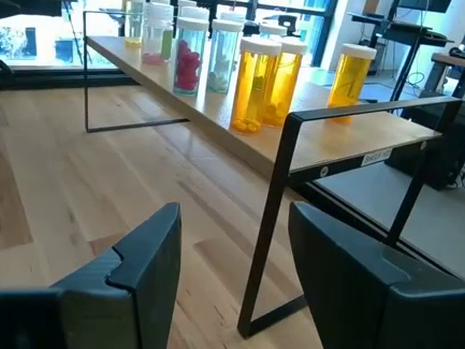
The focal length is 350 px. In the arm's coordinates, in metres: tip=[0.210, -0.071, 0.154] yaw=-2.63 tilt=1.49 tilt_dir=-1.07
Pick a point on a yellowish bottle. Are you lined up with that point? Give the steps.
Yellowish bottle: pixel (261, 49)
Going straight down, the gripper lands: below the image
Gap right in the image ≈ 0.020 m
Gap up in the image ≈ 0.142 m
Image right, in the arm's axes = (cos(yaw), sin(yaw)) = (cos(-2.63), sin(-2.63)) = (-0.872, -0.490)
Image up, in the arm's axes = (-sin(yaw), cos(yaw)) = (0.490, -0.872)
Move = gap right × image right + gap up × image up = 0.020 × (-0.872, -0.490) + 0.142 × (0.490, -0.872) = (0.052, -0.134) m
Goal = tip + move = (0.210, -0.071) + (0.052, -0.134) = (0.262, -0.205) m
Distance to move = √(0.052² + (-0.134)²) = 0.144 m
Lined up (within 0.02 m)? 0.144 ≥ 0.02, so no
